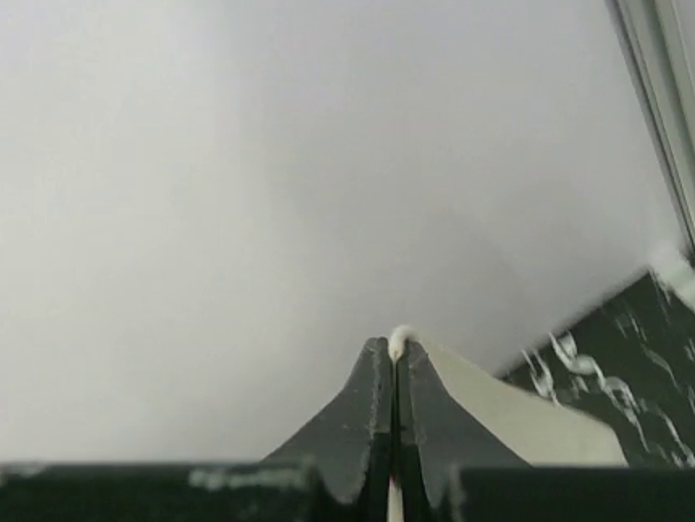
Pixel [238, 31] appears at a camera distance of 35.8 cm.
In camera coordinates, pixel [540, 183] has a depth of 50.9 cm.
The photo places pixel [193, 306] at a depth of 46.8 cm.
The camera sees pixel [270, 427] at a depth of 59.1 cm.
